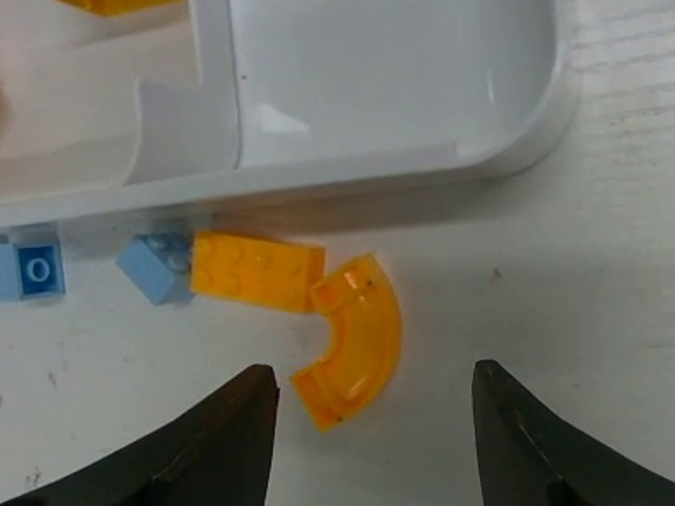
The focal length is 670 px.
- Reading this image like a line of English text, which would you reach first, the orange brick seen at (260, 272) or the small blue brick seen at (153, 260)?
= the small blue brick
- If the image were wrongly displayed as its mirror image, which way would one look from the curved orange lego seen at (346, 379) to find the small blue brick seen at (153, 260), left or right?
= right
